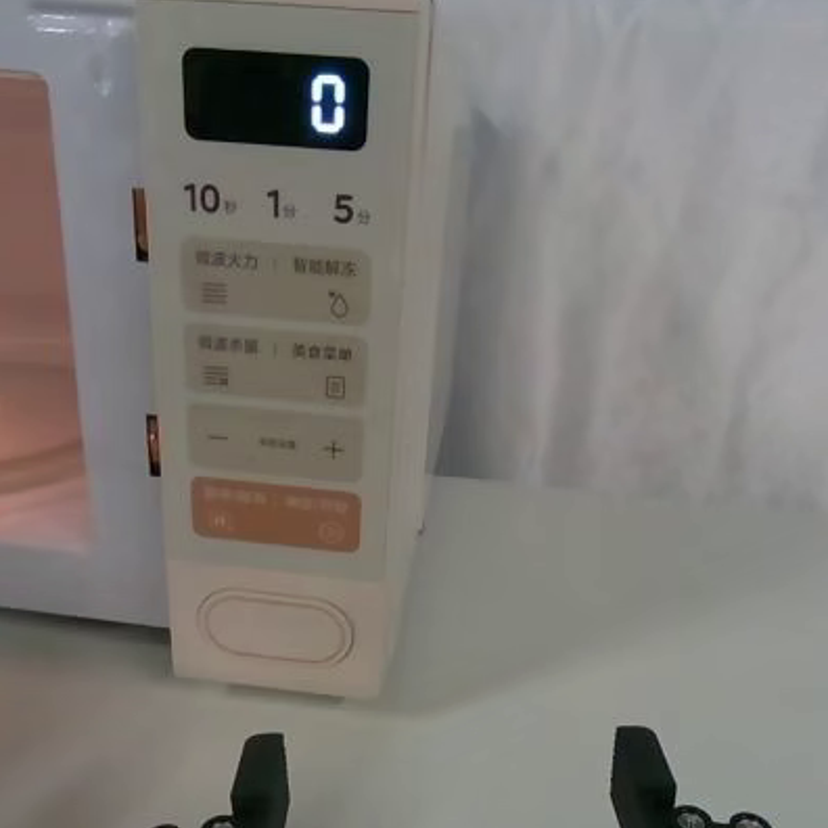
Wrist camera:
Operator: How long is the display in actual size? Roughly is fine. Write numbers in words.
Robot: Two inches.
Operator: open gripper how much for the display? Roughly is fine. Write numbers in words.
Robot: One inch.
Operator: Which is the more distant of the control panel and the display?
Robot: The control panel.
